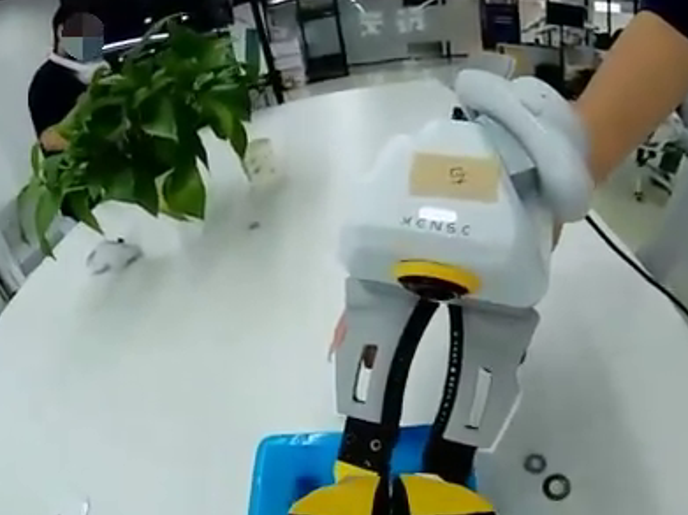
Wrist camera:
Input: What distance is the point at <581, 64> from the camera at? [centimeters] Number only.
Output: 395.6
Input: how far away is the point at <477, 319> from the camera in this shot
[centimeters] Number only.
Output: 14.5
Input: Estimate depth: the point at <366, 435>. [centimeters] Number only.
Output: 14.9
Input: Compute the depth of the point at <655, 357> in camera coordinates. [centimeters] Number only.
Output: 22.3
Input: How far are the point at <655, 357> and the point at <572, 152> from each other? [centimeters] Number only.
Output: 25.8
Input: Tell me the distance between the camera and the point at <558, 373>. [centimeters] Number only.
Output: 24.2
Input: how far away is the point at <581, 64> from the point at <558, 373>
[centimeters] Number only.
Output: 566.8
